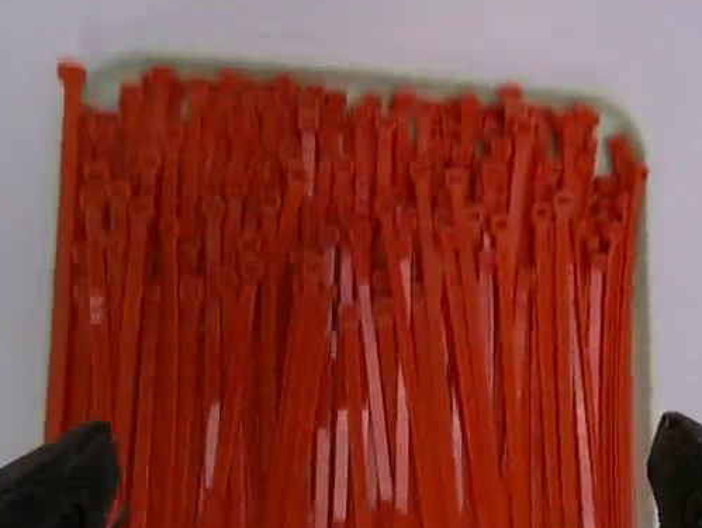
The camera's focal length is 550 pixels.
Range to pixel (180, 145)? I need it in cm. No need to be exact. around 23 cm
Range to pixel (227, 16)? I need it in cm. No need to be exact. around 25 cm
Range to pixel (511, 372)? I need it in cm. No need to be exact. around 24 cm
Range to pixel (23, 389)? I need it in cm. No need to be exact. around 23 cm
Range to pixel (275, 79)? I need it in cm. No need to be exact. around 24 cm
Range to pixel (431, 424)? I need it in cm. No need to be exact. around 24 cm
